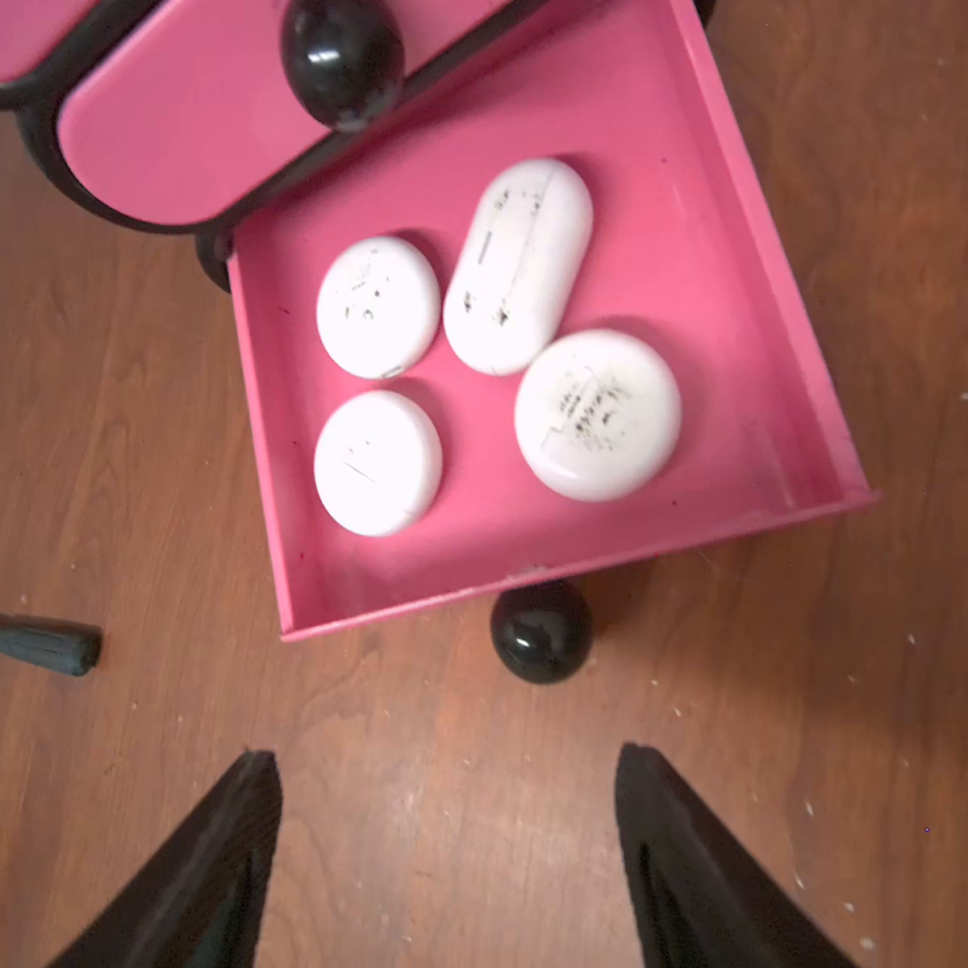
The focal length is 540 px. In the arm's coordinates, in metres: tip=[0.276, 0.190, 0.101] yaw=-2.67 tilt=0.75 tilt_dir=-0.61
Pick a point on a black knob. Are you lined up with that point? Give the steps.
Black knob: at (340, 42)
Where the gripper would land if it went straight down: (572, 693)
Error right in the picture ≈ -0.028 m
Error up in the picture ≈ 0.148 m
Picture right, in the arm's axes = (cos(yaw), sin(yaw)) = (cos(-2.67), sin(-2.67)) = (-0.891, -0.454)
Picture up, in the arm's axes = (-sin(yaw), cos(yaw)) = (0.454, -0.891)
Move = error right · picture right + error up · picture up = -0.028 · (-0.891, -0.454) + 0.148 · (0.454, -0.891) = (0.092, -0.119) m
New position = tip + move = (0.276, 0.190) + (0.092, -0.119) = (0.368, 0.071) m
Length of the move = √(0.092² + (-0.119)²) = 0.150 m
Lined up (within 0.02 m)? 0.150 ≥ 0.02, so no
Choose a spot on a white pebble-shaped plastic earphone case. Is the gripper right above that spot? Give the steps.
White pebble-shaped plastic earphone case: at (528, 236)
Where the gripper would land if it went straight down: (572, 693)
Error right in the picture ≈ -0.002 m
Error up in the picture ≈ 0.133 m
Picture right, in the arm's axes = (cos(yaw), sin(yaw)) = (cos(-2.67), sin(-2.67)) = (-0.891, -0.454)
Picture up, in the arm's axes = (-sin(yaw), cos(yaw)) = (0.454, -0.891)
Move = error right · picture right + error up · picture up = -0.002 · (-0.891, -0.454) + 0.133 · (0.454, -0.891) = (0.062, -0.118) m
New position = tip + move = (0.276, 0.190) + (0.062, -0.118) = (0.338, 0.072) m
Length of the move = √(0.062² + (-0.118)²) = 0.133 m
Lined up (within 0.02 m)? 0.133 ≥ 0.02, so no
